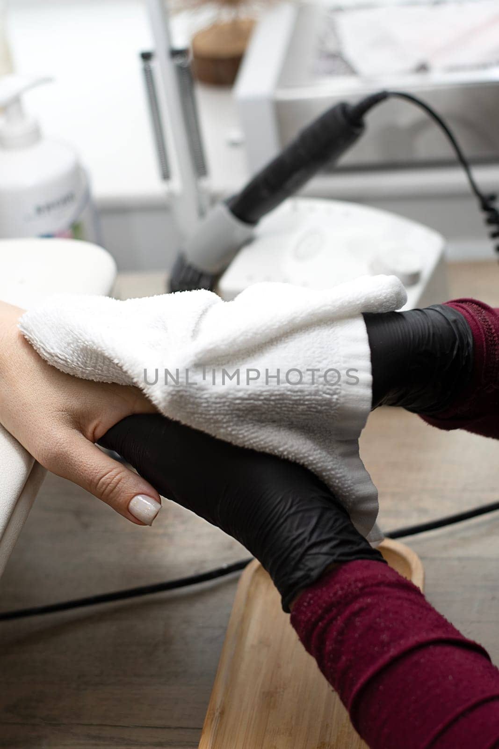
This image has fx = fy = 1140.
**Question:** Please report the distance between the lens and the black handpiece grip at 299,163. Measure in millimetres. Format: JSON
**Answer:** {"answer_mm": 888}

**Question:** What's the depth of the black latex glove at 245,498 in this frame in millimetres? Format: JSON
**Answer:** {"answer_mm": 602}

**Question:** Find the distance between the white towel at 250,348 and the camera. Measure in millimetres. Format: JSON
**Answer:** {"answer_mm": 595}

**Question:** When you look at this photo, can you tell me which of the two, the spot at pixel 311,51 or the spot at pixel 392,327, is positioned farther away from the camera that took it? Format: JSON
**Answer:** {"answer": "spot at pixel 311,51"}

